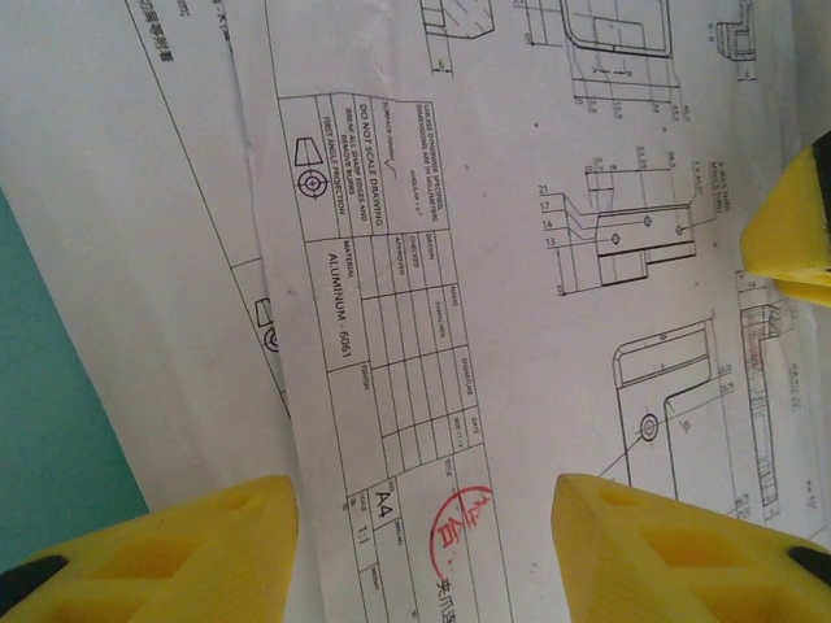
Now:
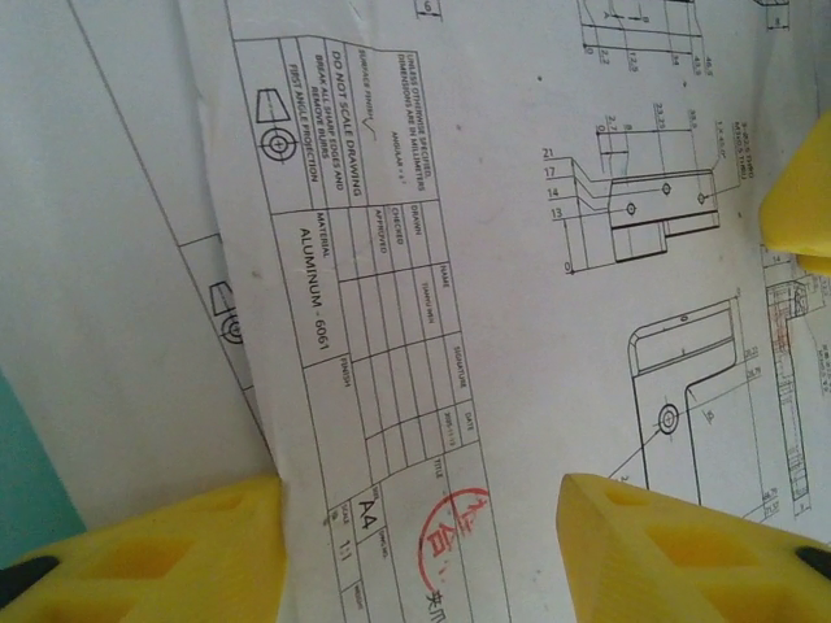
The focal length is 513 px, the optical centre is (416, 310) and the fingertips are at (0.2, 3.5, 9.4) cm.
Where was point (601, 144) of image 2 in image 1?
[589, 182]
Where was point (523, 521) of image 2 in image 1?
[522, 517]
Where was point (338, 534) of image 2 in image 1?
[356, 519]
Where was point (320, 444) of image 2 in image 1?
[340, 439]
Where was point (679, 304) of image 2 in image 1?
[659, 324]
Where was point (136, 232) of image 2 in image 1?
[197, 256]
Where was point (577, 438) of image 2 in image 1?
[568, 442]
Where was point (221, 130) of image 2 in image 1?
[266, 172]
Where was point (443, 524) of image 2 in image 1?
[451, 518]
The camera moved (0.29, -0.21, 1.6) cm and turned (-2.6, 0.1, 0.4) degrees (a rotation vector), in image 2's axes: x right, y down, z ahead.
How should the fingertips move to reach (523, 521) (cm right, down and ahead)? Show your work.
Match in image 1: (522, 517)
Lens distortion: small
With the camera's turn undone = (522, 517) rotated by (2.6, -0.1, -0.4) degrees = (521, 490)
Parallax in y = 490 - 521 = -31 px
Pixels from centre = 490 - 310 = 180 px
Depth = (focal length × move down - pixels from centre × move ahead) / parallax = (513 × (-0.21) - 180 × 1.6) / (-31) = (-107.73 - 288) / (-31) = -395.73 / (-31) = 12.8 cm
Right of the camera = (x - centre x) × depth / focal length = (523 - 416) × 12.8 / 513 = 2.7 cm
Down from the camera = (y - centre y) × depth / focal length = (521 - 310) × 12.8 / 513 = 5.3 cm
Offset = (right, down, depth) - fingertips = (2.7, 5.3, 12.8) - (0.2, 3.5, 9.4) = (2.5, 1.8, 3.4) cm
Between the fingers? no
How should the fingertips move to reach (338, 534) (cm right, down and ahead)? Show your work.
Match in image 1: (356, 519)
Lens distortion: small
With the camera's turn undone = (356, 519) rotated by (2.6, -0.1, -0.4) degrees = (357, 493)
Parallax in y = 493 - 534 = -41 px
Pixels from centre = 493 - 310 = 183 px
Depth = (focal length × move down - pixels from centre × move ahead) / parallax = (513 × (-0.21) - 183 × 1.6) / (-41) = (-107.73 - 292.8) / (-41) = -400.53 / (-41) = 9.8 cm
Right of the camera = (x - centre x) × depth / focal length = (338 - 416) × 9.8 / 513 = -1.5 cm
Down from the camera = (y - centre y) × depth / focal length = (534 - 310) × 9.8 / 513 = 4.3 cm
Offset = (right, down, depth) - fingertips = (-1.5, 4.3, 9.8) - (0.2, 3.5, 9.4) = (-1.7, 0.8, 0.4) cm
Between the fingers? yes
